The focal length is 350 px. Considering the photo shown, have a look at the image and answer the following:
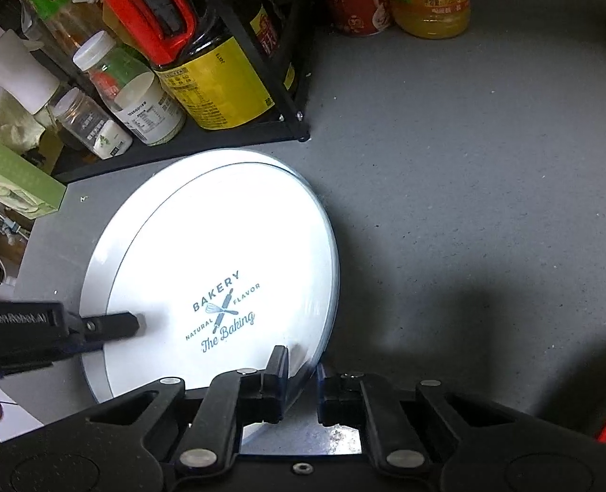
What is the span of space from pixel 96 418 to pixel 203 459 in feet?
0.105

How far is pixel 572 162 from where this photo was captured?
21.0 centimetres

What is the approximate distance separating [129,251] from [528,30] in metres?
0.421

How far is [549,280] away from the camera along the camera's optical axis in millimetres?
186

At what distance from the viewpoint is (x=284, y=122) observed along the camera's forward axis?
0.259 m

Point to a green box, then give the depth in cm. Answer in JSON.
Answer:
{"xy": [9, 175], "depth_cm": 30.4}

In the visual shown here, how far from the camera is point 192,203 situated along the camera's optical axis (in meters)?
0.215

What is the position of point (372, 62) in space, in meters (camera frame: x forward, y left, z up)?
(0.268, -0.058, 0.157)

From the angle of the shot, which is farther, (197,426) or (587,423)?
(587,423)

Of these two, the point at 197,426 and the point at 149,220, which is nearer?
the point at 197,426

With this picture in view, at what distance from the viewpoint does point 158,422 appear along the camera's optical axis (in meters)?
0.066

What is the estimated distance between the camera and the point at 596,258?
18.4cm

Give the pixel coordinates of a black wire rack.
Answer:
(245, 142)

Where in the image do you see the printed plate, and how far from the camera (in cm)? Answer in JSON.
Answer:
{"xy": [222, 263], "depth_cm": 20.0}

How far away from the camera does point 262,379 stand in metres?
0.101

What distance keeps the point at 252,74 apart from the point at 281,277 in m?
0.160

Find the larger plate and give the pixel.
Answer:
(103, 243)

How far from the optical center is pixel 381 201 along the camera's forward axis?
0.221m

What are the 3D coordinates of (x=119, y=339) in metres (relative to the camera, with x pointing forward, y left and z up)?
(0.196, 0.115, -0.056)

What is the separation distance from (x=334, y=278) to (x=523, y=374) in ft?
0.435
